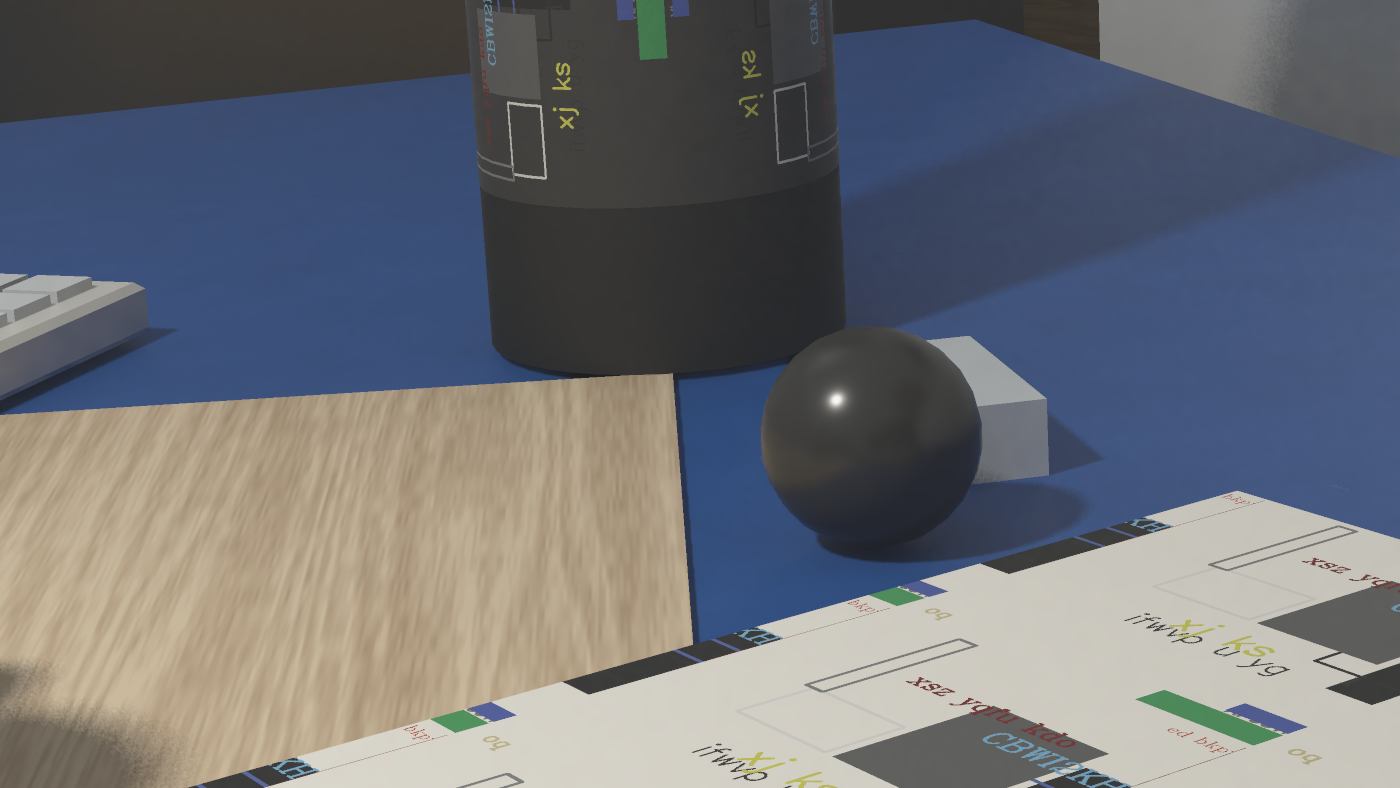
1. Less than 500 mm between the lens and pixel [826, 273]?
A) Yes
B) No
B
2. Less than 400 mm between the lens and the ball @ [871, 437]?
A) Yes
B) No
B
3. Less than 790 mm between the lens and pixel [1205, 529]?
A) Yes
B) No
A
4. Less than 900 mm between the lens and pixel [808, 119]?
A) No
B) Yes
B
5. Less than 550 mm between the lens and pixel [635, 144]?
A) No
B) Yes
A
